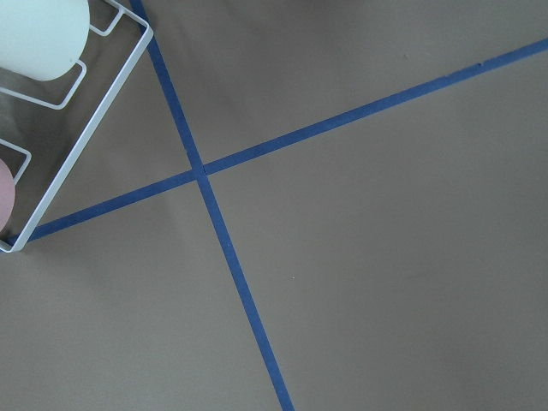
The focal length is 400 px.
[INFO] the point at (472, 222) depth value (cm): 35.3
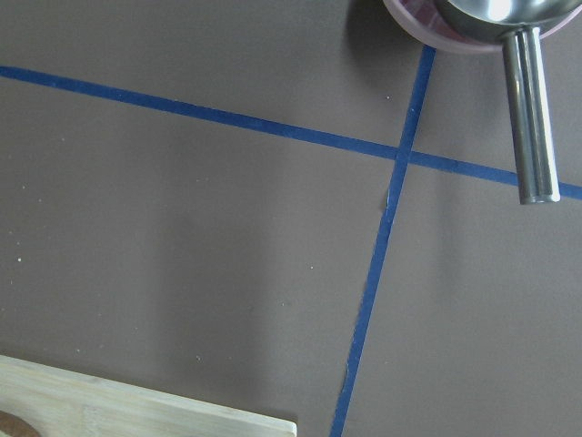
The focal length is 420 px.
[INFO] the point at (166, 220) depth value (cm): 35.0
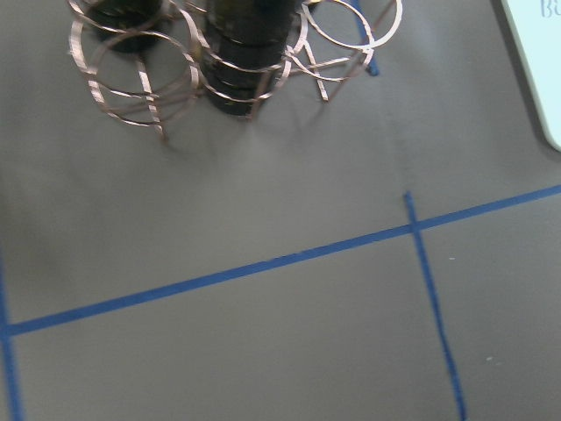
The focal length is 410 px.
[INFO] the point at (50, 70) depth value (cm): 38.8
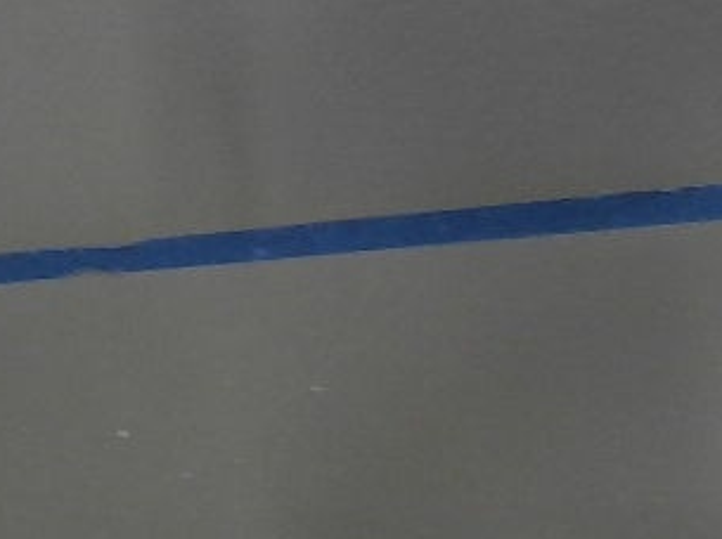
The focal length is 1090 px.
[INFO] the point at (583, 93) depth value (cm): 32.1
